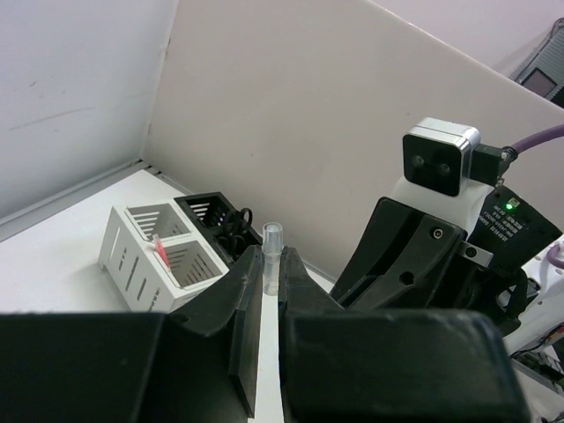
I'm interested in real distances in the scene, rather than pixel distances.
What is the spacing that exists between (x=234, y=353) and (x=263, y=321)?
23.79 inches

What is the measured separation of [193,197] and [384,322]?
0.615 m

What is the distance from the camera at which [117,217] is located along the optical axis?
0.512m

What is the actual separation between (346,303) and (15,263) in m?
0.540

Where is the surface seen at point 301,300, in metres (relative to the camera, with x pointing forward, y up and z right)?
(0.087, -0.021, 0.004)

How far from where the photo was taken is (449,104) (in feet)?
2.197

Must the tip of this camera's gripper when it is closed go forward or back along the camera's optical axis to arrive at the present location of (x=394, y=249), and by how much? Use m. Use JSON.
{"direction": "forward", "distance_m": 0.066}

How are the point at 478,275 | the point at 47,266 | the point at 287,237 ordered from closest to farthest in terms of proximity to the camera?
1. the point at 478,275
2. the point at 47,266
3. the point at 287,237

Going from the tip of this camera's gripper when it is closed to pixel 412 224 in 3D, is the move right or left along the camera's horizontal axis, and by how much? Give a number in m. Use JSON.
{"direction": "right", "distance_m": 0.088}

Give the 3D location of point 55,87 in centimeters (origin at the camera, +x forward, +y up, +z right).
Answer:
(55.7, 21.0, -37.4)

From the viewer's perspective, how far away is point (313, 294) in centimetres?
9.1

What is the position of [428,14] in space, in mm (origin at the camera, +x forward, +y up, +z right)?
(1544, 914, 655)

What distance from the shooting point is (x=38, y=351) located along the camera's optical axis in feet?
0.106

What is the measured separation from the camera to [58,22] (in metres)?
0.502

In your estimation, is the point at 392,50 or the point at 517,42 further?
the point at 517,42

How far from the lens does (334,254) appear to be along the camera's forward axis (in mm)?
898

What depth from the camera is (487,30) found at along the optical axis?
1.524 meters

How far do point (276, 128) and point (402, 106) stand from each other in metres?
0.274

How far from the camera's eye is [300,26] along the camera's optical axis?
0.679 m

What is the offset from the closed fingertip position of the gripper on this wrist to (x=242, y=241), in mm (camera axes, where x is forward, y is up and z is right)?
(448, -28, -66)

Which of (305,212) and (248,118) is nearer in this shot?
(248,118)

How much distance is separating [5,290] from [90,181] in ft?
1.063

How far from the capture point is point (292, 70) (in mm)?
721

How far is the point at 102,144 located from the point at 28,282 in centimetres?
35.3

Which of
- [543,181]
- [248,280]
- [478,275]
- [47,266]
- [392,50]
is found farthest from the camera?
[543,181]

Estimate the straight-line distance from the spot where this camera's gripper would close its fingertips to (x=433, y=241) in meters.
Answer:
0.108

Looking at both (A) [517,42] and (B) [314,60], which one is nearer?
(B) [314,60]
